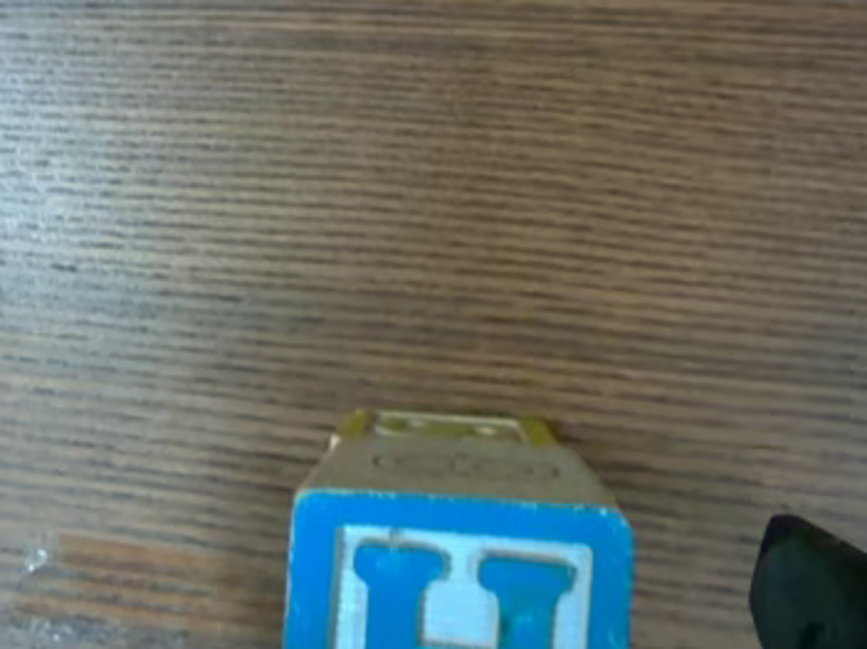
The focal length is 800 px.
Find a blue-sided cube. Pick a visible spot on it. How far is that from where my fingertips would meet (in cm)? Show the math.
Where the fingertips would meet: at (365, 554), depth ≈ 9.5 cm
Blue-sided cube: at (460, 556), depth ≈ 7.0 cm
Forward = object depth - fingertip depth = 7.0 - 9.5 = -2.5 cm
Right of the fingertips ≈ 0.8 cm
Down from the fingertips ≈ -0.9 cm
Distance = √(forward² + right² + down²) = √((-2.5)² + 0.8² + (-0.9)²) = 2.8 cm
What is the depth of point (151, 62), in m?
0.138
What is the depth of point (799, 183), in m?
0.126
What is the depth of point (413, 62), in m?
0.133
